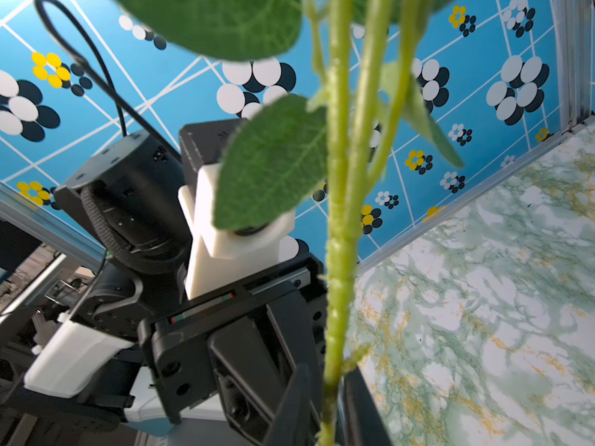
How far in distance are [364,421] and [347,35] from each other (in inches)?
3.06

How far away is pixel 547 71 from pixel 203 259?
2.486 ft

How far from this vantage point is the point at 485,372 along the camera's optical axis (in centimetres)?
42.0

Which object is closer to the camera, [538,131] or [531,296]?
[531,296]

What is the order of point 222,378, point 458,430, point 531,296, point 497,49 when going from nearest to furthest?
1. point 222,378
2. point 458,430
3. point 531,296
4. point 497,49

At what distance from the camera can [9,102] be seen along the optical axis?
0.48 meters

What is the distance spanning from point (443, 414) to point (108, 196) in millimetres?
498

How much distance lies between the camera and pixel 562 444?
0.33 m

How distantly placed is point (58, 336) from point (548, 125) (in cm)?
91.7

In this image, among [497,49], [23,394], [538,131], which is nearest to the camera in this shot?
[23,394]

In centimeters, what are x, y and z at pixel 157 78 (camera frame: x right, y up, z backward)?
(-21.7, 21.3, -46.3)

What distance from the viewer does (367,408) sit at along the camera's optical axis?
2.79 inches

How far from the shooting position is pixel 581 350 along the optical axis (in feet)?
1.21

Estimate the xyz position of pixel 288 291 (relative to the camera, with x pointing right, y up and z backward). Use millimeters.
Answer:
(-4, -34, -154)

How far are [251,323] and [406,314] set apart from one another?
1.597 feet

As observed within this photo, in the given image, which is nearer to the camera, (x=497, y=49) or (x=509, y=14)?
(x=509, y=14)

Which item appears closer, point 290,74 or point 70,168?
point 290,74

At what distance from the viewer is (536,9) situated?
481mm

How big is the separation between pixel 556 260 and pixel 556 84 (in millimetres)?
375

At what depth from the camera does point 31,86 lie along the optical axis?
465 millimetres

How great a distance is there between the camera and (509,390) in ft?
1.28

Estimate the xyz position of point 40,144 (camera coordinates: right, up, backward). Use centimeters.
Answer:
(-43.0, 12.3, -51.3)

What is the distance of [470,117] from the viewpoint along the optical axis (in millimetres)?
584
